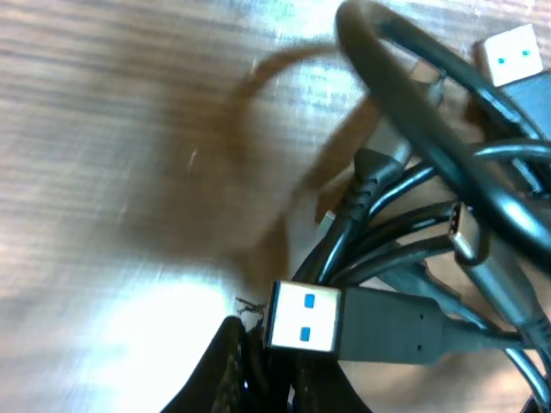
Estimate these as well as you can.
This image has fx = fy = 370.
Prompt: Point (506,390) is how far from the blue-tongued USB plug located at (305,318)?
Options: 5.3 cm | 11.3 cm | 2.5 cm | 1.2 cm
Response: 11.3 cm

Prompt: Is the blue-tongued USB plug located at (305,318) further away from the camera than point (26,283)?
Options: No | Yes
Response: No

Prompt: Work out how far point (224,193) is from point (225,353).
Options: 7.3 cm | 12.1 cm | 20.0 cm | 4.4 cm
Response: 4.4 cm

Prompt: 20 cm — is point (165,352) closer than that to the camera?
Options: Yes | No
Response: Yes

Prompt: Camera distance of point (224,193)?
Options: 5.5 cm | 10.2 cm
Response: 10.2 cm

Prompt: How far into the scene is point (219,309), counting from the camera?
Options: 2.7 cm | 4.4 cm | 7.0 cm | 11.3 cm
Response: 11.3 cm

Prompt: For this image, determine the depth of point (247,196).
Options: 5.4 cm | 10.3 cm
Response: 10.3 cm

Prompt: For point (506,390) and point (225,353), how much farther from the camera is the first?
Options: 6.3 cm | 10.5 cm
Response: 6.3 cm

